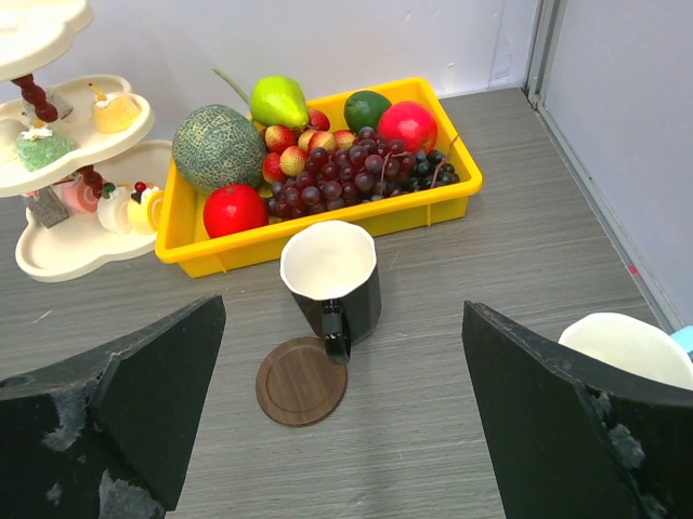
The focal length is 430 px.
For the fingers to line up with the yellow fruit tray at pixel x=208, y=251, the hand should shift 15.0cm left.
Judging by eye, the white mug at pixel x=617, y=340 is 28.9cm from the camera.
Seen from the wrist camera, the black mug at pixel x=328, y=267 is offset from the fingertips by 1.6cm left.
